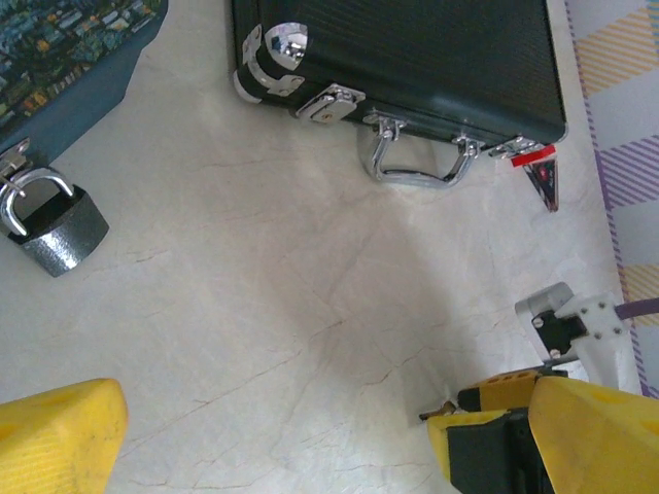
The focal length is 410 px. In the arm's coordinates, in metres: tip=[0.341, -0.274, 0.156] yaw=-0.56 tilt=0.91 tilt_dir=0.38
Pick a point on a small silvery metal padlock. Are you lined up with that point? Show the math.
Small silvery metal padlock: at (63, 232)
Going straight down, the gripper lands at: (160, 372)
Gap right in the picture ~ -0.050 m
Gap up in the picture ~ 0.057 m
Picture right, in the arm's axes = (cos(yaw), sin(yaw)) = (cos(-0.56), sin(-0.56)) = (0.847, -0.531)
Picture up, in the arm's axes = (-sin(yaw), cos(yaw)) = (0.531, 0.847)
Move = gap right * picture right + gap up * picture up = -0.050 * (0.847, -0.531) + 0.057 * (0.531, 0.847) = (-0.012, 0.075) m
Target = tip + move = (0.341, -0.274) + (-0.012, 0.075) = (0.329, -0.199) m
Length of the move = sqrt((-0.012)**2 + 0.075**2) = 0.076 m
Lined up (within 0.02 m)? 0.076 >= 0.02, so no
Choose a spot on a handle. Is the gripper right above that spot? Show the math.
Handle: at (389, 128)
Going straight down, the gripper lands at: (160, 372)
Gap right in the picture ~ 0.127 m
Gap up in the picture ~ 0.155 m
Picture right, in the arm's axes = (cos(yaw), sin(yaw)) = (cos(-0.56), sin(-0.56)) = (0.847, -0.531)
Picture up, in the arm's axes = (-sin(yaw), cos(yaw)) = (0.531, 0.847)
Move = gap right * picture right + gap up * picture up = 0.127 * (0.847, -0.531) + 0.155 * (0.531, 0.847) = (0.190, 0.064) m
Target = tip + move = (0.341, -0.274) + (0.190, 0.064) = (0.531, -0.210) m
Length of the move = sqrt(0.190**2 + 0.064**2) = 0.200 m
Lined up (within 0.02 m)? 0.200 >= 0.02, so no
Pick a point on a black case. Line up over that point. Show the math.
Black case: at (456, 67)
Going straight down, the gripper lands at: (160, 372)
Gap right in the picture ~ 0.153 m
Gap up in the picture ~ 0.191 m
Picture right, in the arm's axes = (cos(yaw), sin(yaw)) = (cos(-0.56), sin(-0.56)) = (0.847, -0.531)
Picture up, in the arm's axes = (-sin(yaw), cos(yaw)) = (0.531, 0.847)
Move = gap right * picture right + gap up * picture up = 0.153 * (0.847, -0.531) + 0.191 * (0.531, 0.847) = (0.231, 0.081) m
Target = tip + move = (0.341, -0.274) + (0.231, 0.081) = (0.572, -0.193) m
Length of the move = sqrt(0.231**2 + 0.081**2) = 0.245 m
Lined up to begin with (within 0.02 m)? 0.245 >= 0.02, so no
